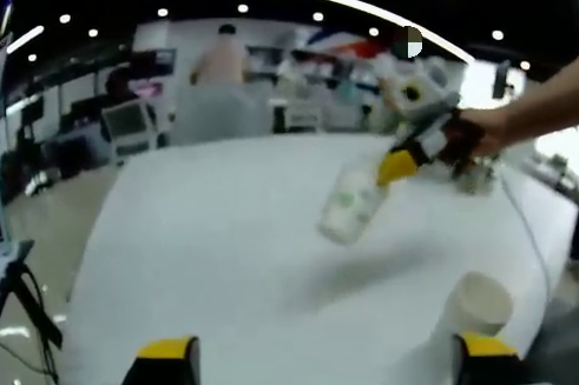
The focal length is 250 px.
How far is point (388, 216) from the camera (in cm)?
55.7
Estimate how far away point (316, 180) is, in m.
0.686
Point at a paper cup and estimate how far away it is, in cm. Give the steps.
Position in the image: (355, 200)
Edge pixels: (330, 238), (374, 167)
Apparent span = sqrt((374 - 330)^2 + (238 - 167)^2) = 84 px
Real span ≈ 9.8 cm
Distance from the camera = focal length * real span / apparent span = 250 * 9.8 / 84 = 29.2 cm
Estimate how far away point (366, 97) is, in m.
4.660
